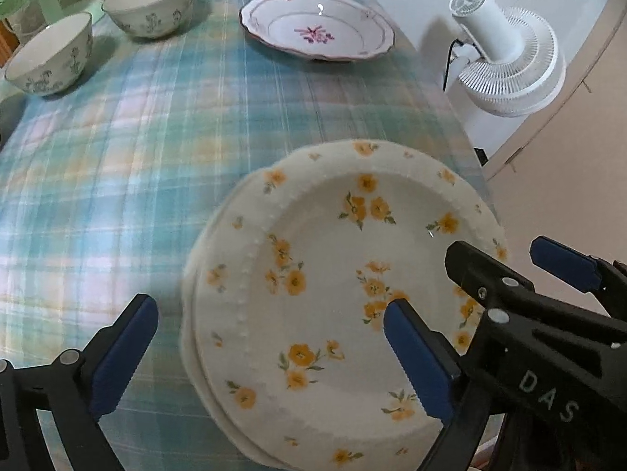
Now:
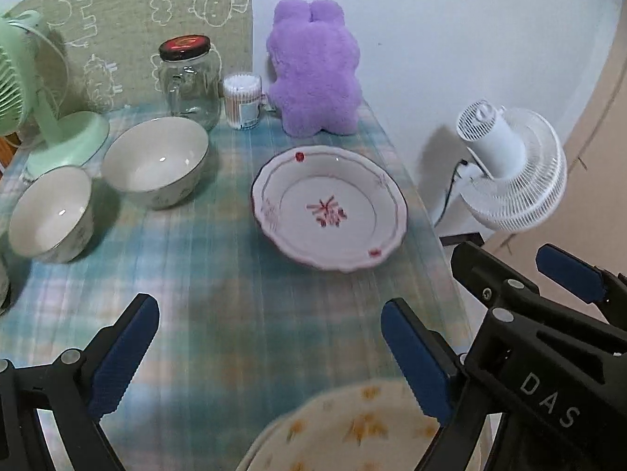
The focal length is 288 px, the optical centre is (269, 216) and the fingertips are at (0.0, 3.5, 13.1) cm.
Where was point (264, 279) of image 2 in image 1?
[250, 75]
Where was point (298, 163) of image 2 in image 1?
[287, 0]
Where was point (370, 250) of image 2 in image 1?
[358, 52]
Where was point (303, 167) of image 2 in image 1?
[292, 4]
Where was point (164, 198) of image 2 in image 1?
[158, 17]
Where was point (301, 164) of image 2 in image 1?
[289, 1]
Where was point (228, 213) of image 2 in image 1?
[218, 37]
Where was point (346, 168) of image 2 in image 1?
[334, 7]
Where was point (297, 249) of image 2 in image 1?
[283, 44]
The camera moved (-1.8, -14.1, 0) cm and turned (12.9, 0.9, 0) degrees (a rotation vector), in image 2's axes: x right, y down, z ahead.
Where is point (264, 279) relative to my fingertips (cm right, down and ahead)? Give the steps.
In image 1: (250, 75)
Lens distortion: too large to triangulate
Depth ~ 28.7 cm
Right of the camera ~ -0.5 cm
Down from the camera ~ 6.5 cm
Offset = (right, down, depth) - fingertips = (-0.5, 6.5, 28.7) - (0.0, 3.5, 13.1) = (-0.5, 3.0, 15.6) cm
Between the fingers? no
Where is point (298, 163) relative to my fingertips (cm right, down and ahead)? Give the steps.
In image 1: (287, 0)
Lens distortion: too large to triangulate
Depth ~ 35.4 cm
Right of the camera ~ 3.7 cm
Down from the camera ~ -6.6 cm
Offset = (right, down, depth) - fingertips = (3.7, -6.6, 35.4) - (0.0, 3.5, 13.1) = (3.7, -10.1, 22.3) cm
Between the fingers? no
